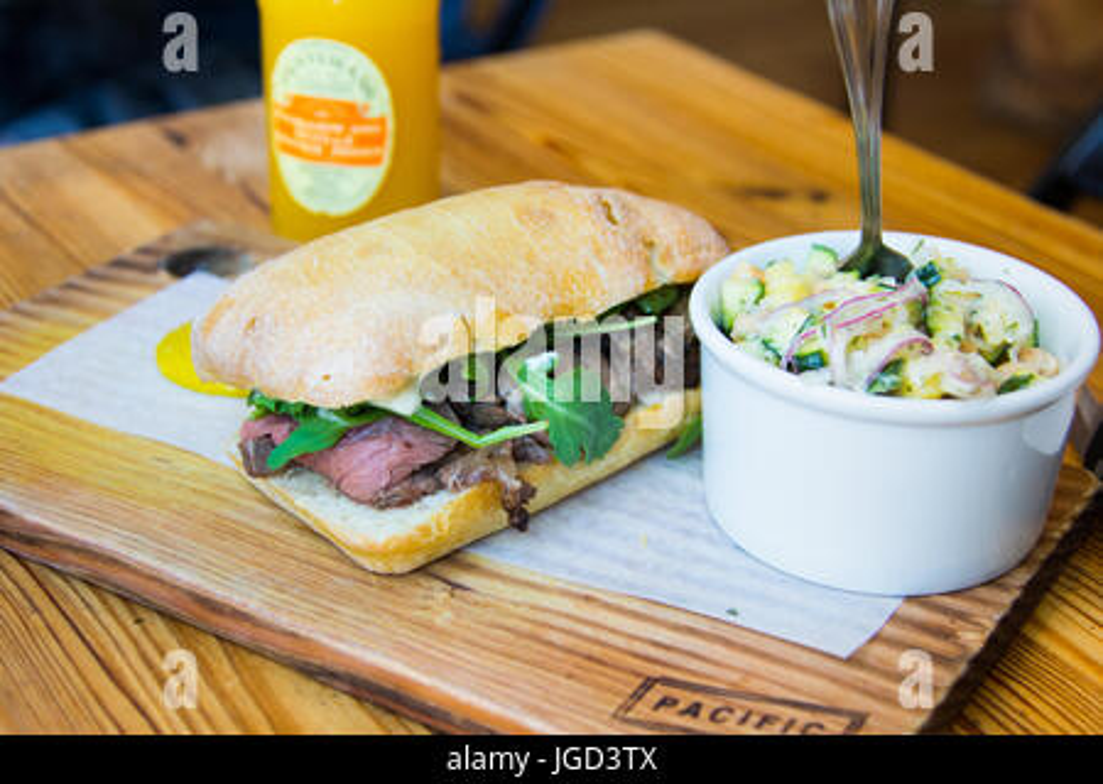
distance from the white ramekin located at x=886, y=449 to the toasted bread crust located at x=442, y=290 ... 12.8 centimeters
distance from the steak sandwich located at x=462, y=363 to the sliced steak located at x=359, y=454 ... 3.9 centimeters
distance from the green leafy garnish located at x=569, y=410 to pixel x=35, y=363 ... 17.8 centimeters
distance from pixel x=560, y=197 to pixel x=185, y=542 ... 15.0 centimeters
